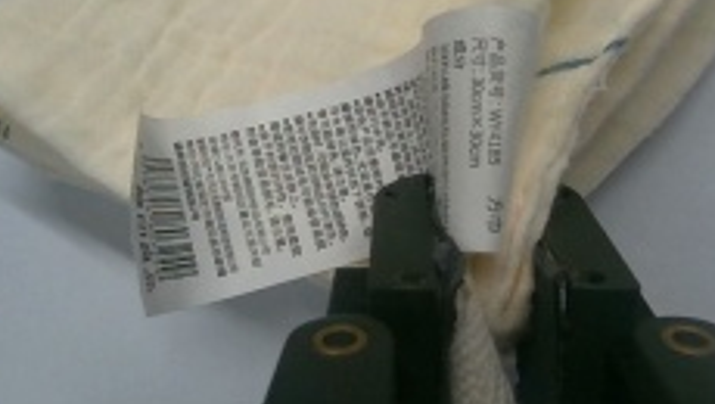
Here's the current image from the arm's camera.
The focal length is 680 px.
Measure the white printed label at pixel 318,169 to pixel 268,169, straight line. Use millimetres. 9 mm
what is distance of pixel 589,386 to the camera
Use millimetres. 76 mm
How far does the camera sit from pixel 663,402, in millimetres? 61 mm
